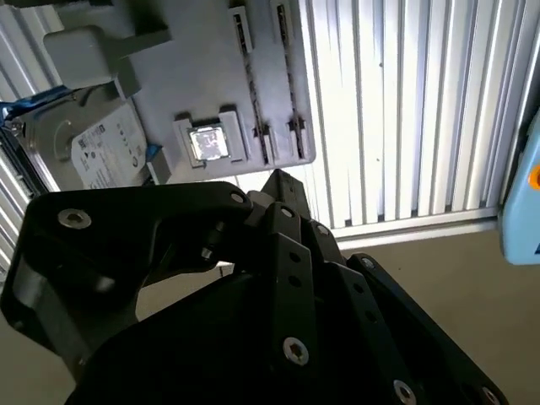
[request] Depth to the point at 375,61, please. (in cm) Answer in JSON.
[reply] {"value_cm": 31.2}
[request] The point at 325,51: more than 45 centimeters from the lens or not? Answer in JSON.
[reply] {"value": false}
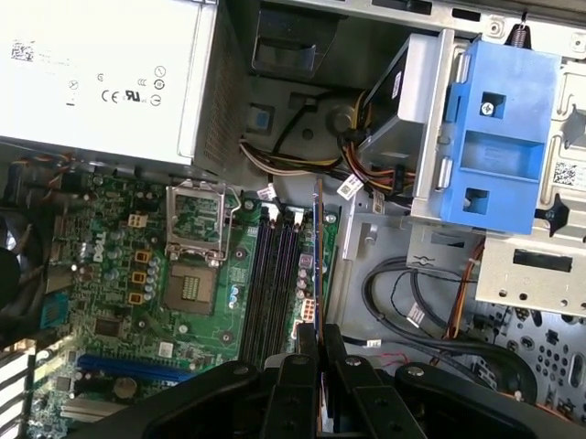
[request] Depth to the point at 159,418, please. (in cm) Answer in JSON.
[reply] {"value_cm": 7.9}
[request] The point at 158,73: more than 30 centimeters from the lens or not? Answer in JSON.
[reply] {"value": false}
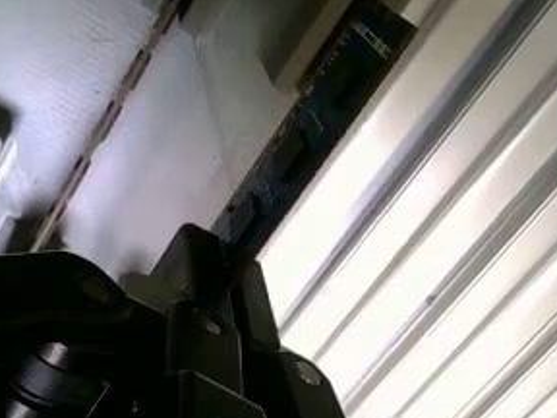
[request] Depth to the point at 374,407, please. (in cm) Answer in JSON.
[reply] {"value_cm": 26.6}
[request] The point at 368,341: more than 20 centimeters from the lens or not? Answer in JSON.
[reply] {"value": true}
